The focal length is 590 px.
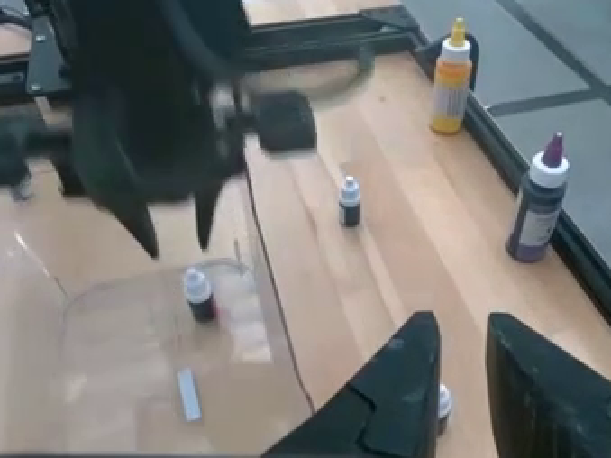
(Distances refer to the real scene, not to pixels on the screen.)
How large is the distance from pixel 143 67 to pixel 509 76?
226.2 centimetres

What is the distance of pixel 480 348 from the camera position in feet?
1.38

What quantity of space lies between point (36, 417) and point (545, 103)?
2.09 meters

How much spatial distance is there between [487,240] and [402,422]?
0.46m

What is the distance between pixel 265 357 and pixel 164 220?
0.17m

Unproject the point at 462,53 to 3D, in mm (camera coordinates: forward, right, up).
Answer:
(542, 150, 167)

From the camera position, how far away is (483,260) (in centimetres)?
48.0

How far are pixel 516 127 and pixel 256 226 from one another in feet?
5.64

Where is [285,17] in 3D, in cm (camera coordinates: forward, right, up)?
(78.0, -2.1, 27.4)

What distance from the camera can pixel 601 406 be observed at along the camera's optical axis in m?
0.06

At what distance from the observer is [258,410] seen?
400mm

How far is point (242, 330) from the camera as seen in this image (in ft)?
1.47

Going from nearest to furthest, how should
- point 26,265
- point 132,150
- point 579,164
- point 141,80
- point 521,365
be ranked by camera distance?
point 521,365, point 141,80, point 132,150, point 26,265, point 579,164

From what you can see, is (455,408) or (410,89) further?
(410,89)

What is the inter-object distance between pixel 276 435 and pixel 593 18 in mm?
2820

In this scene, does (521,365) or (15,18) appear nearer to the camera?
(521,365)

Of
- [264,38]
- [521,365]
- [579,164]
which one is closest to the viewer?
[521,365]

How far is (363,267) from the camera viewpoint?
1.585 feet

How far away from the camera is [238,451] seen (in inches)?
15.01

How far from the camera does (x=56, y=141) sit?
1.087 ft

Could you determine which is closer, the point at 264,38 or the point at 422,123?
the point at 422,123

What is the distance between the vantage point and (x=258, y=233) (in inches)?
20.45

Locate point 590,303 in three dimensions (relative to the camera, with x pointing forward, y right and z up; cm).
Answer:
(43.9, 23.1, -6.0)
